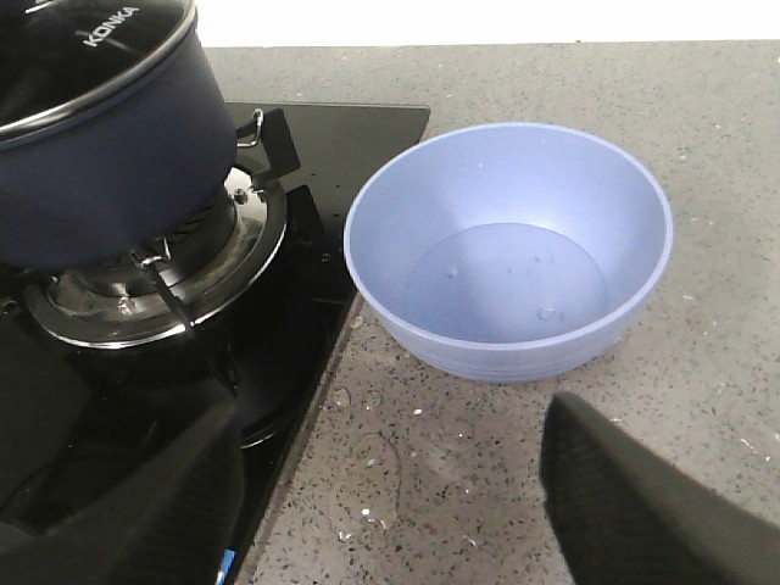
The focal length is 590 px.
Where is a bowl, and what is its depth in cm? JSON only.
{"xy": [507, 246], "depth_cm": 34.5}
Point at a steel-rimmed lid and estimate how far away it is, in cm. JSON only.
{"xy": [74, 39], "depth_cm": 27.1}
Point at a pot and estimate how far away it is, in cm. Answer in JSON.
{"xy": [117, 134], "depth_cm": 26.7}
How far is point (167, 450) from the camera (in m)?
0.093
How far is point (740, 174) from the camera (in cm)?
37.1
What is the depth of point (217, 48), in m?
0.606
